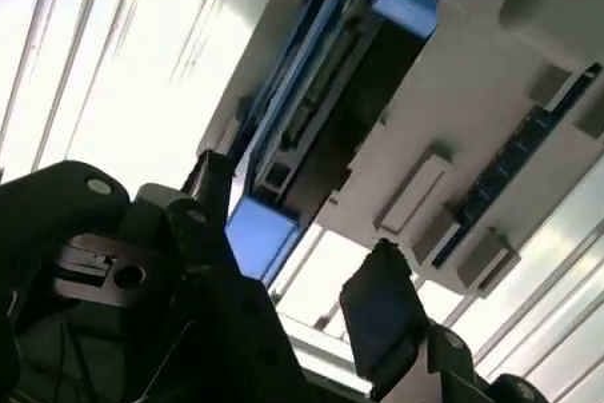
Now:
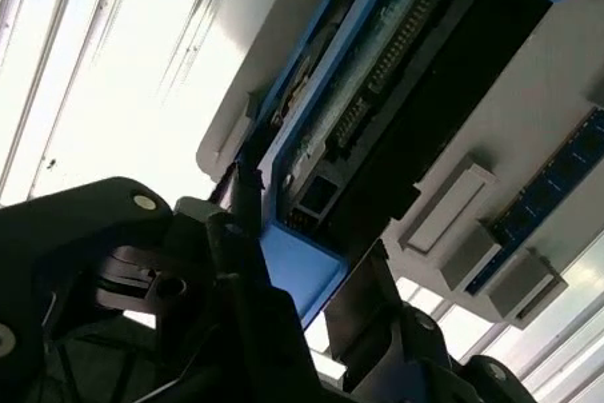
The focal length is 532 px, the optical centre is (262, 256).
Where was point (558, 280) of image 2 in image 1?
[512, 254]
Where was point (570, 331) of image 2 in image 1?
[532, 302]
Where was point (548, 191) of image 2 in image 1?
[498, 176]
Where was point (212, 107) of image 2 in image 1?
[208, 112]
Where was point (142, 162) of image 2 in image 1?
[149, 160]
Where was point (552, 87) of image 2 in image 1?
[497, 87]
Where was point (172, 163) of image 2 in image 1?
[176, 160]
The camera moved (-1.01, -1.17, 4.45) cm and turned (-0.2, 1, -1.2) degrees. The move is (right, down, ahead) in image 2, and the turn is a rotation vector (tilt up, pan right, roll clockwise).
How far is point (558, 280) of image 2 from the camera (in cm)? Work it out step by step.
In image 1: (512, 254)
Lens distortion: small
Without the rotation = (512, 254) rotated by (0.2, -1, 1.2) degrees = (501, 257)
Disparity in x = 501 - 558 = -57 px
Pixels from centre = 501 - 262 = 239 px
Depth = (focal length × move right - pixels from centre × move ahead) / disparity = (532 × (-1.01) - 239 × 4.45) / (-57) = (-537.32 - 1063.55) / (-57) = -1600.87 / (-57) = 28.1 cm
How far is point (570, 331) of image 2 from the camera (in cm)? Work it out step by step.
In image 1: (532, 302)
Lens distortion: small
Without the rotation = (532, 302) rotated by (0.2, -1, 1.2) degrees = (519, 305)
Disparity in x = 519 - 570 = -51 px
Pixels from centre = 519 - 262 = 257 px
Depth = (focal length × move right - pixels from centre × move ahead) / disparity = (532 × (-1.01) - 257 × 4.45) / (-51) = (-537.32 - 1143.65) / (-51) = -1680.97 / (-51) = 33.0 cm
